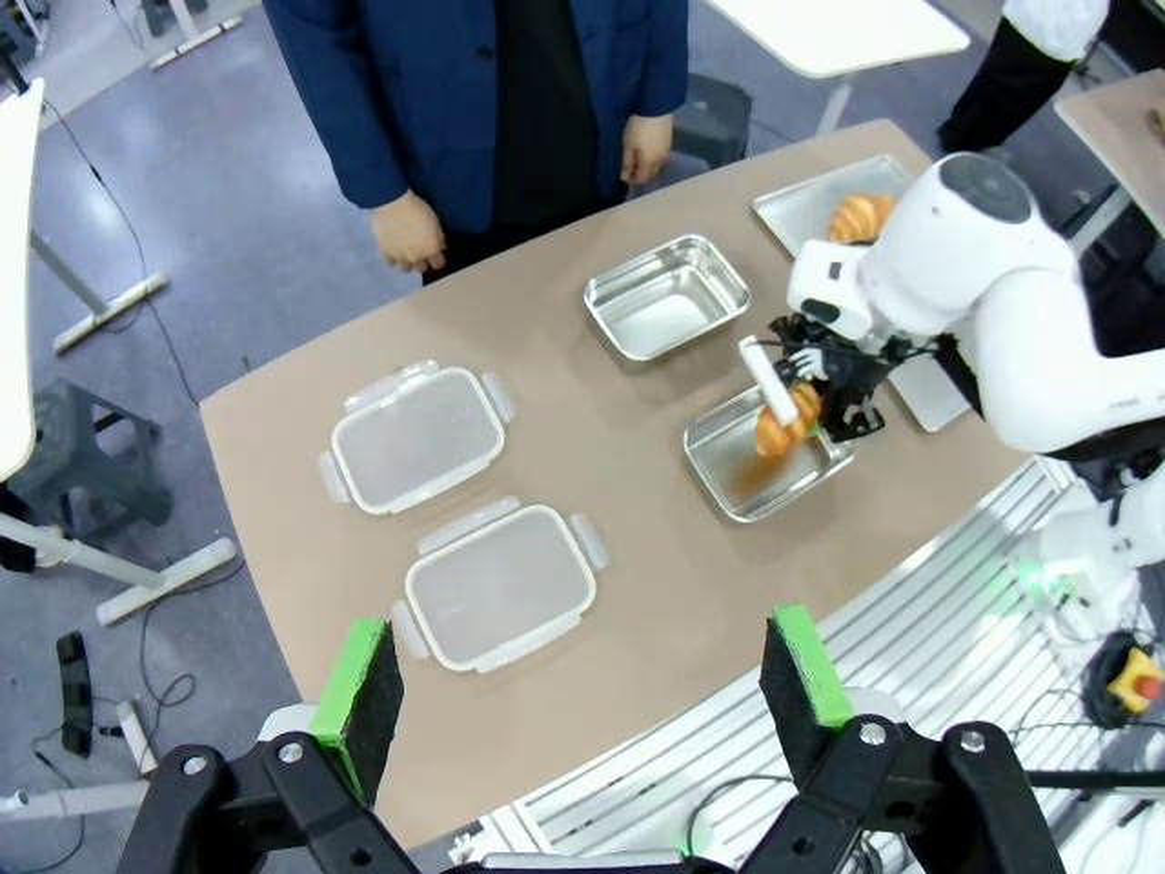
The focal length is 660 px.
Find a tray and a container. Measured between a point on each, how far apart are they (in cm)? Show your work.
Tray: pixel (747, 487), depth ≈ 73.9 cm
Container: pixel (499, 583), depth ≈ 69.4 cm
Difference across the image ≈ 29.5 cm
Depth difference = 73.9 - 69.4 = 4.5 cm
Distance = √(difference across the image² + depth difference²) = √(29.5² + 4.5²) = 29.8 cm
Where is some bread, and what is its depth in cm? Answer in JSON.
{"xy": [860, 219], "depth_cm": 84.2}
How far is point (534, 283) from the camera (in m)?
0.830
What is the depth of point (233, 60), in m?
2.282
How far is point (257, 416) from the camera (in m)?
0.754
